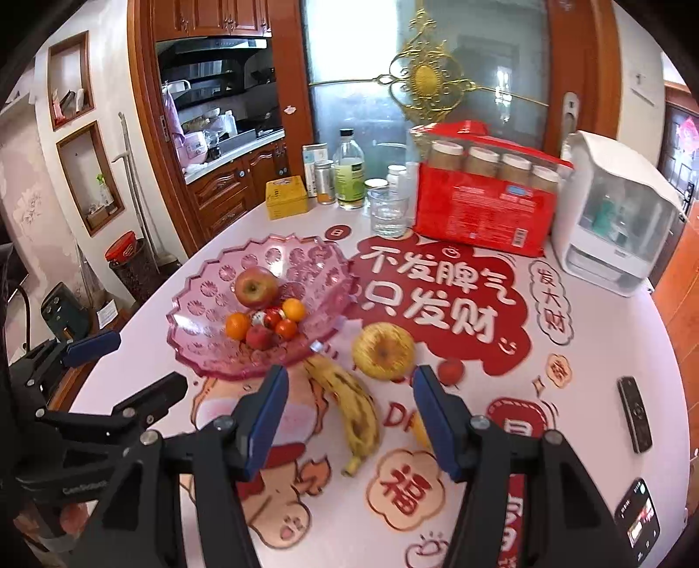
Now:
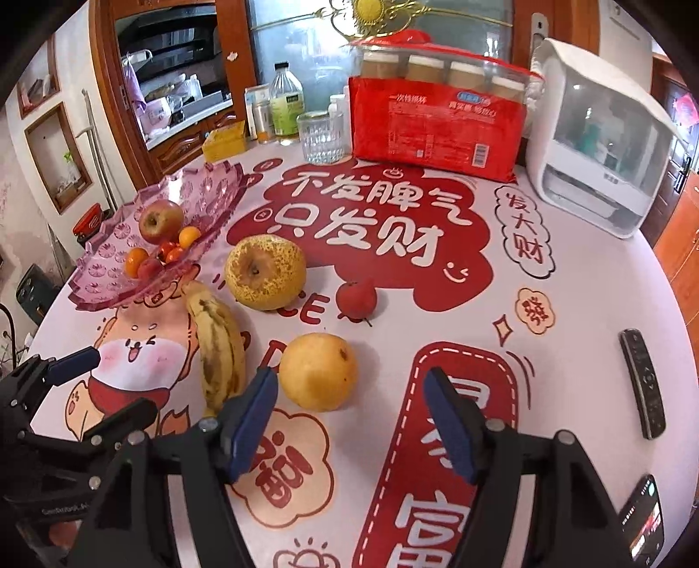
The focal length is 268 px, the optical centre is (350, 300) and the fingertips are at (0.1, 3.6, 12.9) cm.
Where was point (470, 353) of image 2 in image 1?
[519, 404]
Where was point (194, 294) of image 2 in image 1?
[326, 368]
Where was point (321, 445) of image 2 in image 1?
[435, 470]
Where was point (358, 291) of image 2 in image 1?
[451, 367]
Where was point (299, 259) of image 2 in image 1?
[412, 343]
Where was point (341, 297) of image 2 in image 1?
[442, 371]
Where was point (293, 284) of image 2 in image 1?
[410, 362]
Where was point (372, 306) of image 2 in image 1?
[459, 376]
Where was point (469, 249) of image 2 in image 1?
[515, 326]
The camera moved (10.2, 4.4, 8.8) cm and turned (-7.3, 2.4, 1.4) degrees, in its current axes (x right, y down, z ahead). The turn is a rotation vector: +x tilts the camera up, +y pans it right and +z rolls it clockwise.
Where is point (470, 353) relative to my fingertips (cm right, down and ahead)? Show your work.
In image 1: (519, 404)
Lens distortion: too large to triangulate
Depth ≈ 19.9 cm
Right of the camera ≈ 9.7 cm
Down from the camera ≈ 4.3 cm
From the fingertips = (right, down, depth) − fingertips = (9.7, 4.3, 19.9) − (0.1, 3.6, 12.9) = (9.6, 0.7, 7.0) cm
Between the fingers? no
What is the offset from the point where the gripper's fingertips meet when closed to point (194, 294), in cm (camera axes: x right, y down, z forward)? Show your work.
In image 1: (326, 368)
Lens distortion: too large to triangulate
Depth ≈ 21.2 cm
Right of the camera ≈ -14.1 cm
Down from the camera ≈ -0.6 cm
From the fingertips = (right, down, depth) − fingertips = (-14.1, -0.6, 21.2) − (0.1, 3.6, 12.9) = (-14.2, -4.2, 8.3) cm
Between the fingers? no
